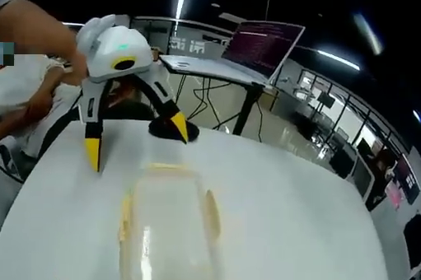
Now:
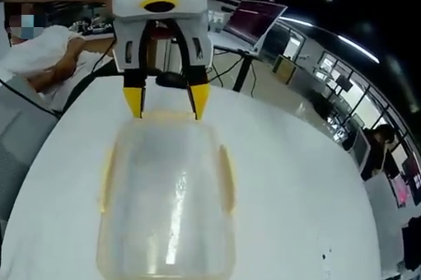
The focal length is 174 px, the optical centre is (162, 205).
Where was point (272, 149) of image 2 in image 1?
[304, 226]
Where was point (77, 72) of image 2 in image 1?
[54, 110]
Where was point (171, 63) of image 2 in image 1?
hidden
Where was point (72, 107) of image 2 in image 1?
[32, 175]
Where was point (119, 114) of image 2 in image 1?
[97, 197]
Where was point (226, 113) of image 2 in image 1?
[248, 179]
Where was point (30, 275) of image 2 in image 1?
out of view
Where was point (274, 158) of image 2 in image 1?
[308, 240]
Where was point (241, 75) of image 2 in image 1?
[244, 112]
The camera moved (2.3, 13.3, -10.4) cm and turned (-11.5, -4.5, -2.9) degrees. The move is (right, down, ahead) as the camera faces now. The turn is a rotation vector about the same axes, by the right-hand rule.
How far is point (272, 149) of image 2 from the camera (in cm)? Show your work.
In image 1: (304, 226)
Lens distortion: too large to triangulate
Estimated depth ≈ 32.3 cm
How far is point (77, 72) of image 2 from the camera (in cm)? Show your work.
In image 1: (54, 110)
Lens distortion: too large to triangulate
Estimated depth ≈ 57.5 cm
